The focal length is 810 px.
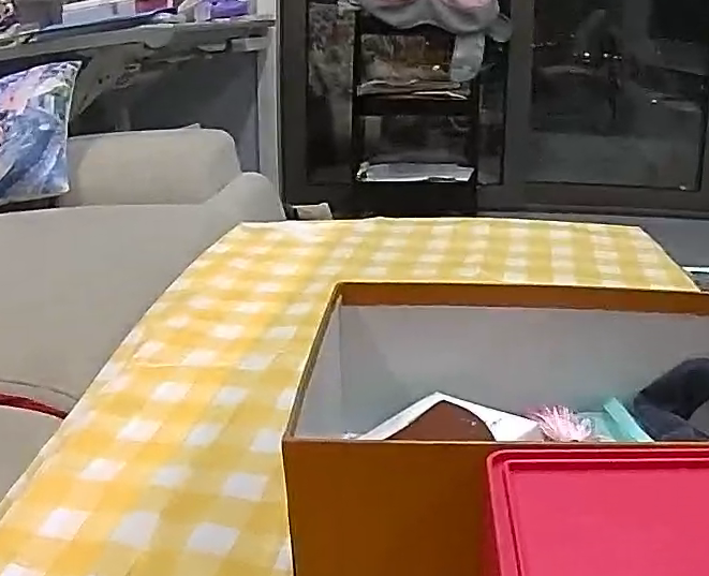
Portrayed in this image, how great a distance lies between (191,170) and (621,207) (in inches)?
75.51

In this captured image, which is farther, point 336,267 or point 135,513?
point 336,267

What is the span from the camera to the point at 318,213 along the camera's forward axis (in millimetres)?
1659

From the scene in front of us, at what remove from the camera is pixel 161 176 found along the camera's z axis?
142.0 cm

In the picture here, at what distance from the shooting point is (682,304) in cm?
50.1

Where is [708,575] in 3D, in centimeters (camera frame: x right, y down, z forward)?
(11.6, 9.3, 23.4)

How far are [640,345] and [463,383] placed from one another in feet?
0.401

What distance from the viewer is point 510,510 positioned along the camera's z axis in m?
0.277

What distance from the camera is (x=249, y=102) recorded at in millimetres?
2726

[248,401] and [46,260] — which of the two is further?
[46,260]

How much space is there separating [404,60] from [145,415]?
2.182 m

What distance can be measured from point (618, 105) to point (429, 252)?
84.04 inches

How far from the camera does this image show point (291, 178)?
2.864 m

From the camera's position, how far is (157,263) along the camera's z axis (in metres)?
1.005

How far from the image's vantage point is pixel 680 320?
504 millimetres

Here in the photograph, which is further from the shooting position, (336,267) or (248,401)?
(336,267)

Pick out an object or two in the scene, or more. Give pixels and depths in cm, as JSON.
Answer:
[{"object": "open orange box", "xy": [379, 529], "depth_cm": 33.3}, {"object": "yellow checked table", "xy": [143, 497], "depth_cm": 49.2}, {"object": "red lid", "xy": [658, 540], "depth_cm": 25.6}, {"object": "dark cloth", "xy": [700, 389], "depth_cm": 50.9}]

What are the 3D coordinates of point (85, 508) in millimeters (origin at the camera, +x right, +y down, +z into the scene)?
(-177, 135, 483)
